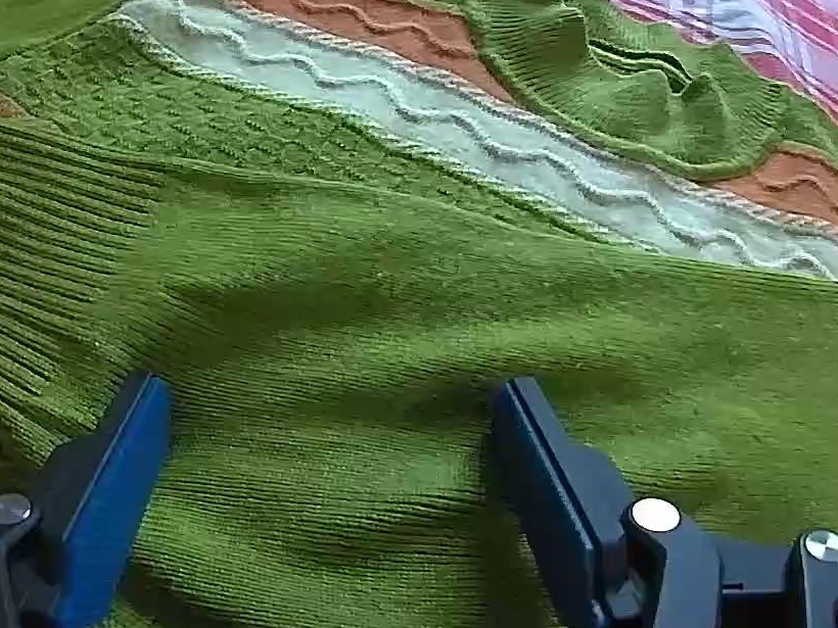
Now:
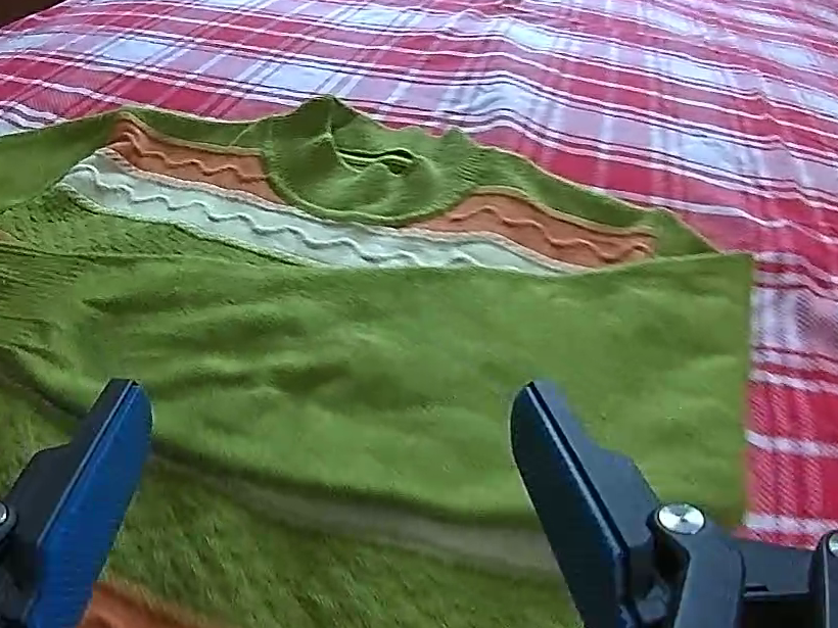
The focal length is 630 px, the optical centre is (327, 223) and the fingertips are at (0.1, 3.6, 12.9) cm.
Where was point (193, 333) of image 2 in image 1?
[420, 388]
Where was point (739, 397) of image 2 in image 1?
out of view
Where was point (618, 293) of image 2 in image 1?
out of view
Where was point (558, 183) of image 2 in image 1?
out of view
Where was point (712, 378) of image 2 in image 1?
out of view
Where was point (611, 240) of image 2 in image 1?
out of view
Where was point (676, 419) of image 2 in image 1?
out of view
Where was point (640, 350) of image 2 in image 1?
out of view
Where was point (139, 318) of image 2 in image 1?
[299, 341]
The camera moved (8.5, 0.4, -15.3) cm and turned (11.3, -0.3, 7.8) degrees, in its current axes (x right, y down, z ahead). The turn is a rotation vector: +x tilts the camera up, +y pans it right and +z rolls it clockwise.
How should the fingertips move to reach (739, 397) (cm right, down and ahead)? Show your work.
Same point in image 1: out of view, so can't triangulate
Depth ≈ 20.7 cm
Right of the camera ≈ 16.6 cm
Down from the camera ≈ 7.0 cm
From the fingertips = (right, down, depth) - fingertips = (16.6, 7.0, 20.7) - (0.1, 3.6, 12.9) = (16.5, 3.4, 7.8) cm
Between the fingers? no
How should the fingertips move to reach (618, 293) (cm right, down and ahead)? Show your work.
Same point in image 1: out of view, so can't triangulate
Depth ≈ 26.7 cm
Right of the camera ≈ 13.4 cm
Down from the camera ≈ 3.2 cm
From the fingertips = (right, down, depth) - fingertips = (13.4, 3.2, 26.7) - (0.1, 3.6, 12.9) = (13.3, -0.4, 13.8) cm
Between the fingers? no
